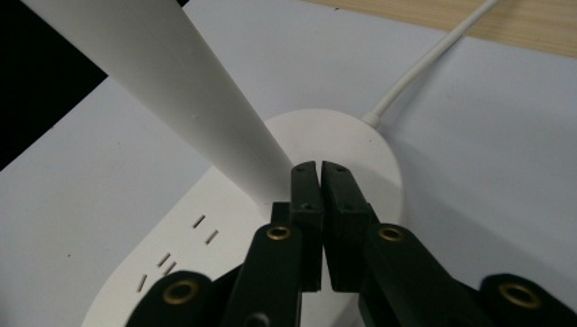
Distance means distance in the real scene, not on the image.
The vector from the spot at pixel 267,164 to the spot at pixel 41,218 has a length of 264 millimeters.
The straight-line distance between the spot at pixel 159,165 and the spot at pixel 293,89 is 118 millimeters.
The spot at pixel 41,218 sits 256 millimeters from the camera.
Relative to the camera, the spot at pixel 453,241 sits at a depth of 127 millimeters.
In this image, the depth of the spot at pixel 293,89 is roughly 216 millimeters.
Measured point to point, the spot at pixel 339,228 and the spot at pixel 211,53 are 54 millimeters apart.
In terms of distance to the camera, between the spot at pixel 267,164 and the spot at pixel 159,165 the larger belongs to the spot at pixel 159,165.
